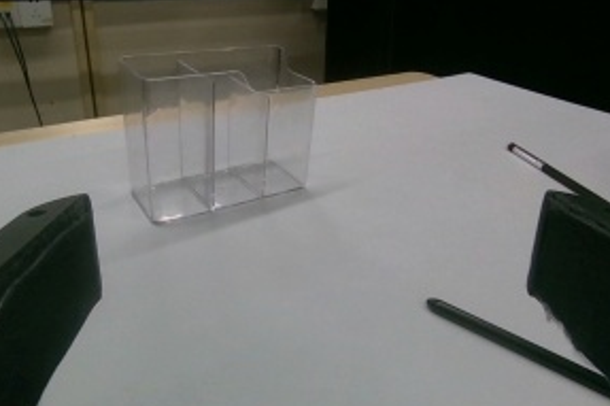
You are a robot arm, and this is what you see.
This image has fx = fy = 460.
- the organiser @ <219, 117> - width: 13.1 cm.
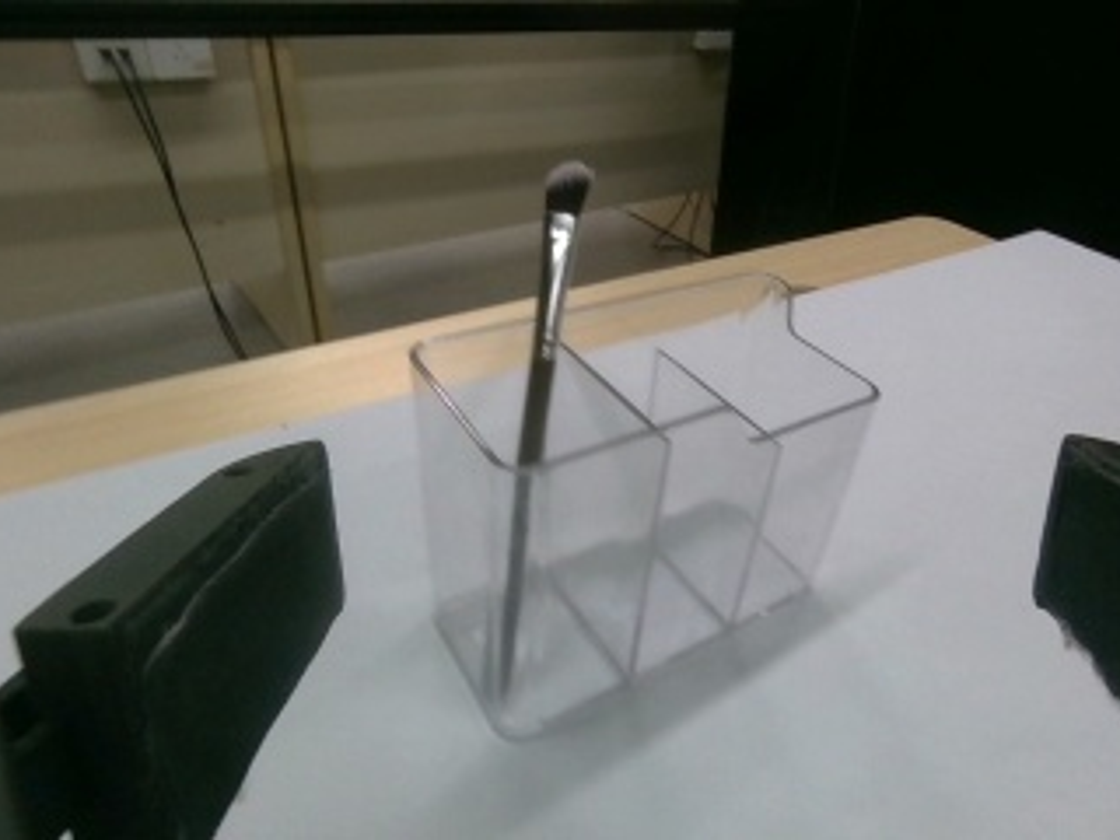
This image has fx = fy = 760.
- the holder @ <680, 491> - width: 13.2 cm.
